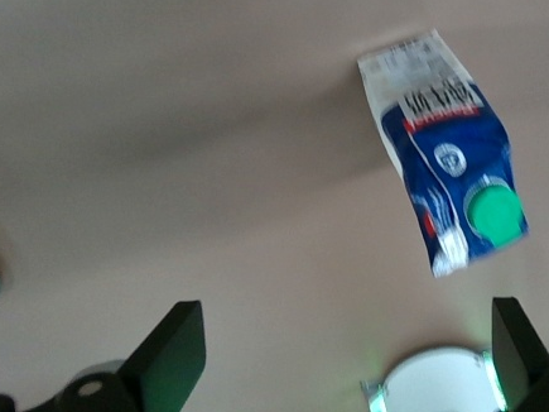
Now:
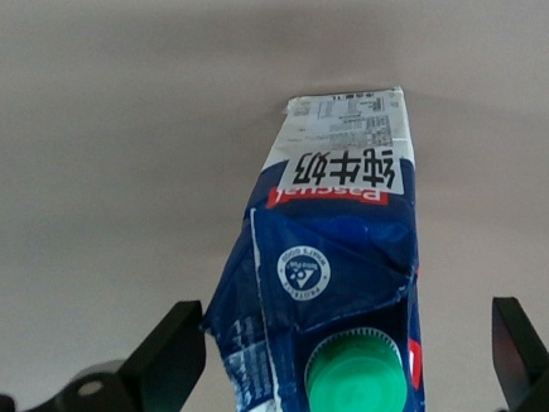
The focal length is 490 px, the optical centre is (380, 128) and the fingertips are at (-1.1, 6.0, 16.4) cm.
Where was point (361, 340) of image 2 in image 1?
[491, 185]
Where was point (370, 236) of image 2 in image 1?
[478, 131]
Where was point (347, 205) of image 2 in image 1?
[458, 119]
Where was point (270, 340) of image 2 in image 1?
[451, 197]
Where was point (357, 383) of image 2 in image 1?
[496, 207]
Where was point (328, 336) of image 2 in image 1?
[475, 188]
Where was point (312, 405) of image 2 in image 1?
[476, 223]
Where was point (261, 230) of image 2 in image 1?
[420, 144]
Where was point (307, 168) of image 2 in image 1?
[415, 103]
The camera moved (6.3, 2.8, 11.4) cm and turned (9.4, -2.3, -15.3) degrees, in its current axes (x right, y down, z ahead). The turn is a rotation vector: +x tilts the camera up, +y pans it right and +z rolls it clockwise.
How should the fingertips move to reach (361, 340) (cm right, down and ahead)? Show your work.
In image 1: (491, 185)
Lens distortion: small
Corrected for the turn = (491, 185) rotated by (-9.4, 2.3, 15.3) degrees = (485, 301)
Disparity in x = 485 - 361 = 124 px
Pixels from centre = 485 - 380 = 105 px
Depth = (focal length * move right - pixels from centre * move ahead) / disparity = (490 * 6.3 - 105 * 11.4) / 124 = (3087 - 1197) / 124 = 1890 / 124 = 15.2 cm
Right of the camera = (x - centre x) * depth / focal length = (361 - 380) * 15.2 / 490 = -0.6 cm
Down from the camera = (y - centre y) * depth / focal length = (340 - 128) * 15.2 / 490 = 6.6 cm
From the fingertips = (right, down, depth) - fingertips = (-0.6, 6.6, 15.2) - (-1.1, 6.0, 16.4) = (0.5, 0.6, -1.2) cm
Between the fingers? yes
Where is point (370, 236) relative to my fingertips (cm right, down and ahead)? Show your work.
In image 1: (478, 131)
Lens distortion: small
Corrected for the turn = (478, 131) rotated by (-9.4, 2.3, 15.3) degrees = (485, 241)
Disparity in x = 485 - 370 = 115 px
Pixels from centre = 485 - 380 = 105 px
Depth = (focal length * move right - pixels from centre * move ahead) / disparity = (490 * 6.3 - 105 * 11.4) / 115 = (3087 - 1197) / 115 = 1890 / 115 = 16.4 cm
Right of the camera = (x - centre x) * depth / focal length = (370 - 380) * 16.4 / 490 = -0.3 cm
Down from the camera = (y - centre y) * depth / focal length = (236 - 128) * 16.4 / 490 = 3.6 cm
From the fingertips = (right, down, depth) - fingertips = (-0.3, 3.6, 16.4) - (-1.1, 6.0, 16.4) = (0.8, -2.4, 0.0) cm
Between the fingers? no
